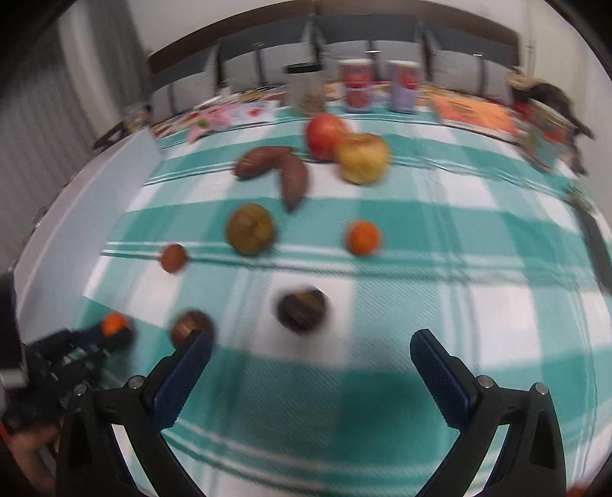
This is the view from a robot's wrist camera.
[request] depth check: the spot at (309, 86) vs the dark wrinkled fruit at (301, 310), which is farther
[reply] the spot at (309, 86)
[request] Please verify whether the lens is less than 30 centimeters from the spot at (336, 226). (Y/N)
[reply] Y
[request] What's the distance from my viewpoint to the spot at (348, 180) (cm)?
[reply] 26.2 centimeters
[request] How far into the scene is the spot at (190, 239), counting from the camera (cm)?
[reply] 25.4 centimeters
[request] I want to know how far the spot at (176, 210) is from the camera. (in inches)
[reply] 11.7 inches
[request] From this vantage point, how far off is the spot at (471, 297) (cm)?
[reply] 16.3 centimeters
